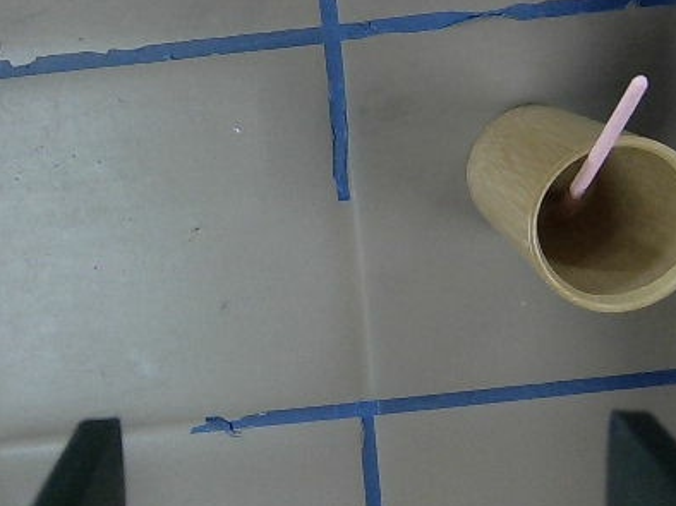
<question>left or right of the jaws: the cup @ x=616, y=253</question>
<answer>right</answer>
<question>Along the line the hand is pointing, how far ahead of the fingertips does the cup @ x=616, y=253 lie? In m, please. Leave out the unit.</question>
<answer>0.249</answer>
